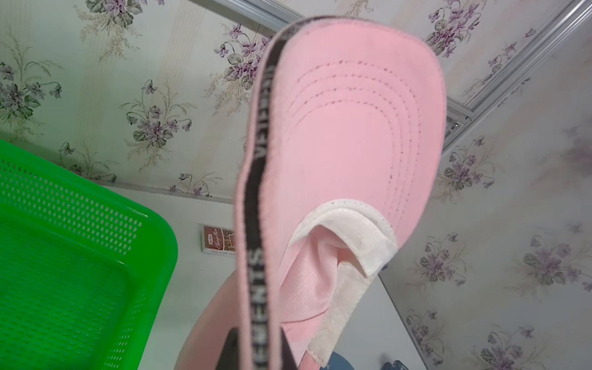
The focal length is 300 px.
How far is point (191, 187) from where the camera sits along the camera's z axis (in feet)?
2.13

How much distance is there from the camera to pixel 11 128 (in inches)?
16.82

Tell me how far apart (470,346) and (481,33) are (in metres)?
0.63

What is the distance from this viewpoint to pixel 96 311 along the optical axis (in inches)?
15.54

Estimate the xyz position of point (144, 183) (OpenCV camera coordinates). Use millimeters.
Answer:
(-315, -3, 593)

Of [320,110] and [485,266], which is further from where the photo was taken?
[485,266]

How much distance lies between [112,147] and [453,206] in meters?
0.79

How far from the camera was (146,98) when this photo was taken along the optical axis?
482 millimetres

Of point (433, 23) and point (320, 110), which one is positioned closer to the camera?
point (320, 110)

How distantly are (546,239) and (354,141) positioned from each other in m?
0.72

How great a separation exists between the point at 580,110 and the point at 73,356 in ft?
3.10

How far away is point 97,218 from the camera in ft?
1.36

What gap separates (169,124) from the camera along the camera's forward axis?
1.742 feet

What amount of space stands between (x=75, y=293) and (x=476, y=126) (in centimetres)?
88.3

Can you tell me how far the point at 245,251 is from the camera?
61mm

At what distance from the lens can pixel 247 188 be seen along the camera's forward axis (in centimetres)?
6.4

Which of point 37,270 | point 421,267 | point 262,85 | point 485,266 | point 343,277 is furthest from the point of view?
point 421,267

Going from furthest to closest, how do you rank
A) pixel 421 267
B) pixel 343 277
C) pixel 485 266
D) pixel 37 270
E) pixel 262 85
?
1. pixel 421 267
2. pixel 485 266
3. pixel 37 270
4. pixel 343 277
5. pixel 262 85

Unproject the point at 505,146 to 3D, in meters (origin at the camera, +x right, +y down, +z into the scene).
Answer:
(0.466, -0.085, 0.746)

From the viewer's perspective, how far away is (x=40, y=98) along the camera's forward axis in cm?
41.7

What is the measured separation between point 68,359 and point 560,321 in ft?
2.73

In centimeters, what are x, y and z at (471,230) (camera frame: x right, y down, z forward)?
(40.8, 9.8, 78.1)

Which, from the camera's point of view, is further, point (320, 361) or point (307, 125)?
point (320, 361)
